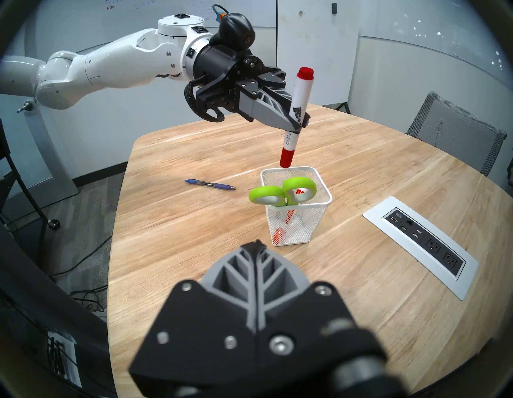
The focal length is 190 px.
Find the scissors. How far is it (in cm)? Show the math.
Location: (283, 192)
Edge pixels: (252, 202), (315, 185)
Size in the image = √((315 − 252)² + (202 − 185)²) = 65 px
Physical size ≈ 7.5 cm
Distance from the camera = focal length × physical size / size in the image = 190 × 7.5 / 65 = 21.9 cm
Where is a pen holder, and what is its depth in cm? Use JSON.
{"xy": [323, 207], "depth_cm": 27.1}
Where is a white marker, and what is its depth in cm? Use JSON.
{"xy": [296, 111], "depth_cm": 21.0}
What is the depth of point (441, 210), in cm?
39.3
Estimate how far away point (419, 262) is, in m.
0.300
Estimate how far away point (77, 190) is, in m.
1.671
